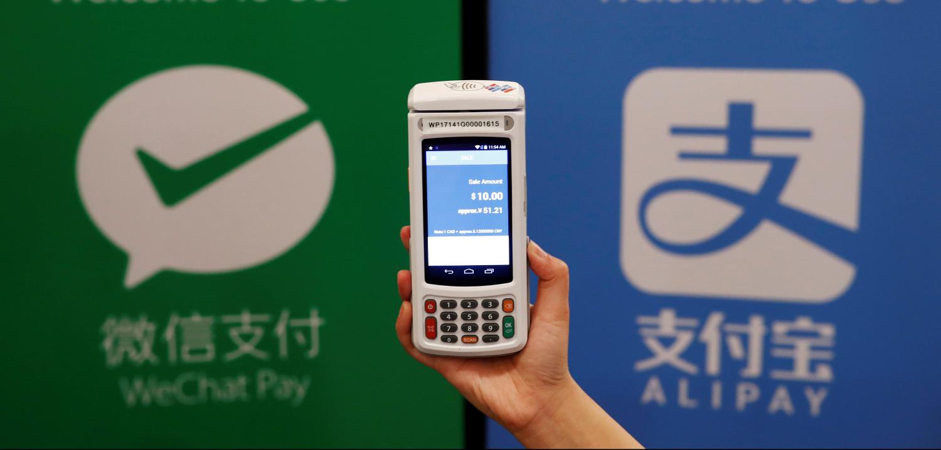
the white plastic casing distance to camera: 88 centimetres.
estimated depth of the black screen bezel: 89 centimetres.
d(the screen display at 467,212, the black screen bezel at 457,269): 4 centimetres.
